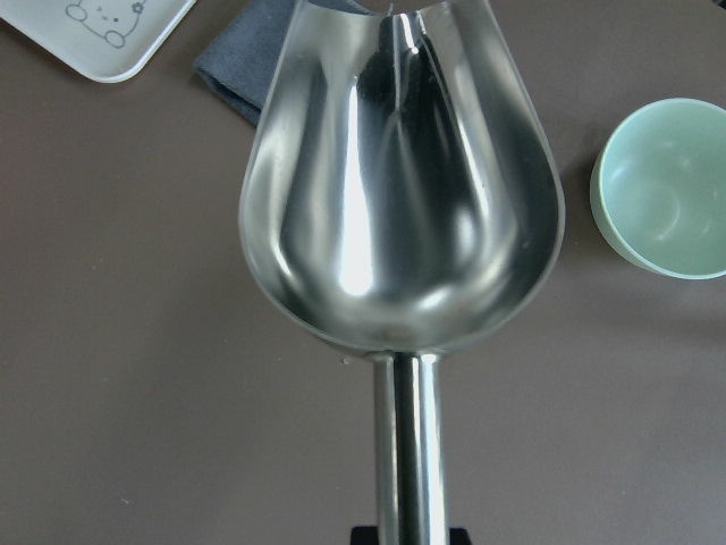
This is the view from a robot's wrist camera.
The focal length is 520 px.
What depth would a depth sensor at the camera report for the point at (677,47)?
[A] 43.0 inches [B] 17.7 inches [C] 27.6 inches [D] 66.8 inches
[B] 17.7 inches
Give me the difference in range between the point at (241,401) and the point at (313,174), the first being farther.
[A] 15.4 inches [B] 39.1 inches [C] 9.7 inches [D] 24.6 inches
[C] 9.7 inches
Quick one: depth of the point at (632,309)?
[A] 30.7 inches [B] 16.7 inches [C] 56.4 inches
[B] 16.7 inches
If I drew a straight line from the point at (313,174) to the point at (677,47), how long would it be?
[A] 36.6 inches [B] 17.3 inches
[B] 17.3 inches
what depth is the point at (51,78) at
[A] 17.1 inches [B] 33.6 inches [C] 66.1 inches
[A] 17.1 inches
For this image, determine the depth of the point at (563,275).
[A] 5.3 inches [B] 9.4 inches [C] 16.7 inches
[C] 16.7 inches
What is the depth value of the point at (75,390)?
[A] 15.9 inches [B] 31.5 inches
[A] 15.9 inches
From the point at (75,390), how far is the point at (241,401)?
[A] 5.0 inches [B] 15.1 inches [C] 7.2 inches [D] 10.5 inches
[A] 5.0 inches
